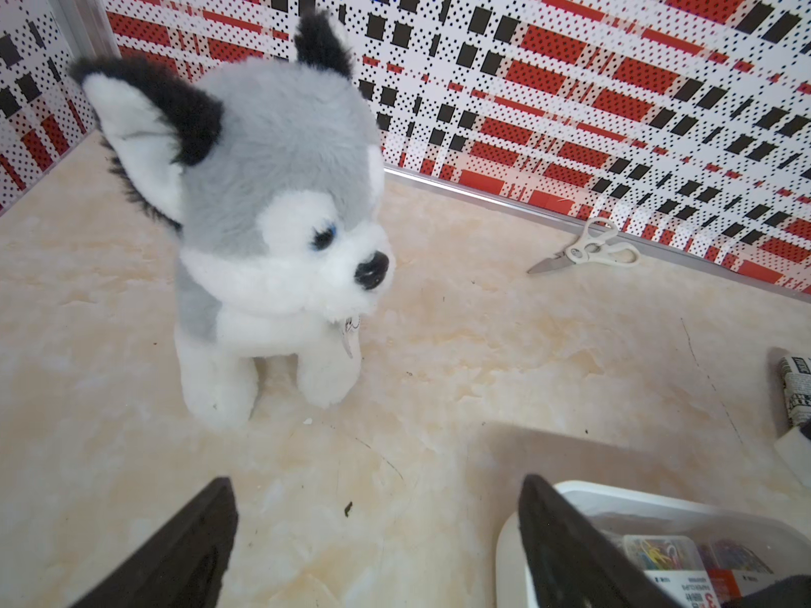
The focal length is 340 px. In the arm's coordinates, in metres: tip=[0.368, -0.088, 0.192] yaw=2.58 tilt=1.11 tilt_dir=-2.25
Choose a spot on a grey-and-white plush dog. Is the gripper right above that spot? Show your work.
Grey-and-white plush dog: pixel (250, 153)
Spot straight below the gripper: (319, 536)
Error right in the image ≈ -0.051 m
Error up in the image ≈ 0.096 m
Image right, in the arm's axes = (cos(yaw), sin(yaw)) = (cos(2.58), sin(2.58)) = (-0.846, 0.533)
Image up, in the arm's axes = (-sin(yaw), cos(yaw)) = (-0.533, -0.846)
Move = error right × image right + error up × image up = -0.051 × (-0.846, 0.533) + 0.096 × (-0.533, -0.846) = (-0.008, -0.108) m
Target = tip + move = (0.368, -0.088) + (-0.008, -0.108) = (0.360, -0.196) m
Distance to move = √((-0.008)² + (-0.108)²) = 0.108 m
Lined up (within 0.02 m)? 0.108 ≥ 0.02, so no
